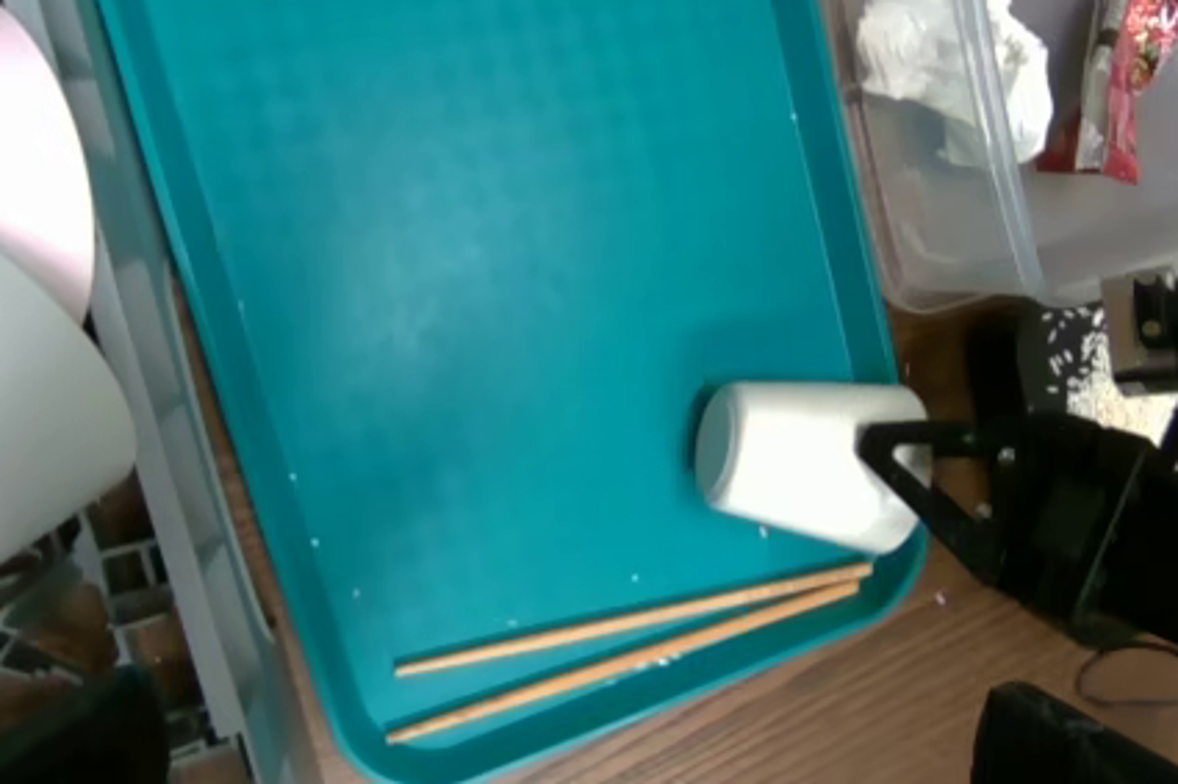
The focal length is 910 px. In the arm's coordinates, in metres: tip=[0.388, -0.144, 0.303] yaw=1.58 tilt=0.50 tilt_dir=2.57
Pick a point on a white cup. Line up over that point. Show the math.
White cup: pixel (783, 475)
Spot straight below the gripper: (365, 446)
Error right in the picture ≈ 0.168 m
Error up in the picture ≈ -0.010 m
Picture right, in the arm's axes = (cos(yaw), sin(yaw)) = (cos(1.58), sin(1.58)) = (-0.009, 1.000)
Picture up, in the arm's axes = (-sin(yaw), cos(yaw)) = (-1.000, -0.009)
Move = error right * picture right + error up * picture up = 0.168 * (-0.009, 1.000) + (-0.010) * (-1.000, -0.009) = (0.008, 0.168) m
New position = tip + move = (0.388, -0.144) + (0.008, 0.168) = (0.396, 0.024) m
Length of the move = sqrt(0.008^2 + 0.168^2) = 0.168 m
Lined up before moving (within 0.02 m)? 0.168 >= 0.02, so no
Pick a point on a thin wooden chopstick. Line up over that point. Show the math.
Thin wooden chopstick: pixel (807, 602)
Spot straight below the gripper: (365, 446)
Error right in the picture ≈ 0.215 m
Error up in the picture ≈ -0.082 m
Picture right, in the arm's axes = (cos(yaw), sin(yaw)) = (cos(1.58), sin(1.58)) = (-0.009, 1.000)
Picture up, in the arm's axes = (-sin(yaw), cos(yaw)) = (-1.000, -0.009)
Move = error right * picture right + error up * picture up = 0.215 * (-0.009, 1.000) + (-0.082) * (-1.000, -0.009) = (0.080, 0.216) m
New position = tip + move = (0.388, -0.144) + (0.080, 0.216) = (0.468, 0.072) m
Length of the move = sqrt(0.080^2 + 0.216^2) = 0.230 m
Lined up before moving (within 0.02 m)? 0.230 >= 0.02, so no
